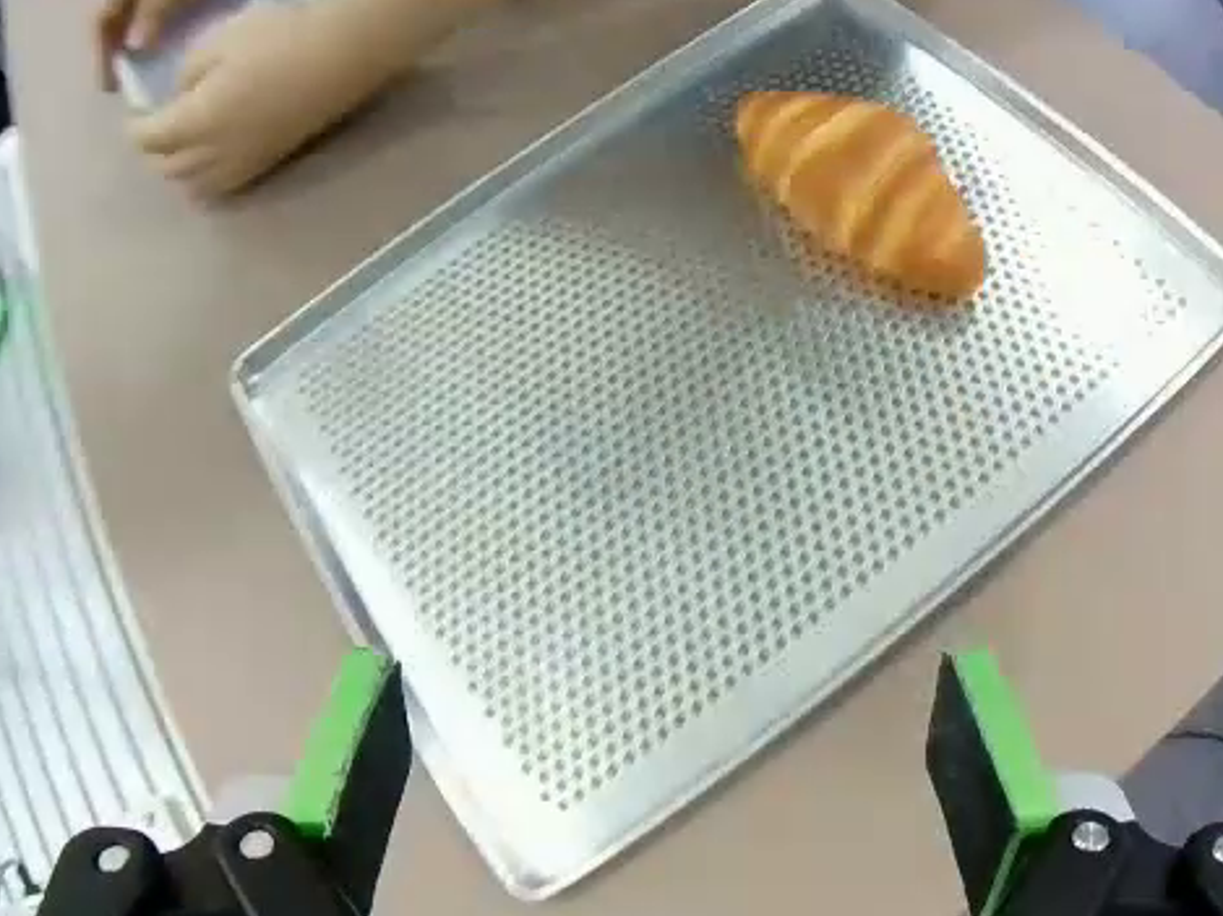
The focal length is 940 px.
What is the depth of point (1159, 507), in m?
0.34
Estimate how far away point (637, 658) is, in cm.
36.1
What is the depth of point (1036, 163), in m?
0.42
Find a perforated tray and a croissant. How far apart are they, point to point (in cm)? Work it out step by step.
Perforated tray: pixel (608, 455), depth ≈ 40.2 cm
Croissant: pixel (848, 163), depth ≈ 38.7 cm
Difference across the image ≈ 16.0 cm
Depth difference = 40.2 − 38.7 = 1.5 cm
Total distance = √(difference across the image² + depth difference²) = √(16.0² + 1.5²) = 16.1 cm
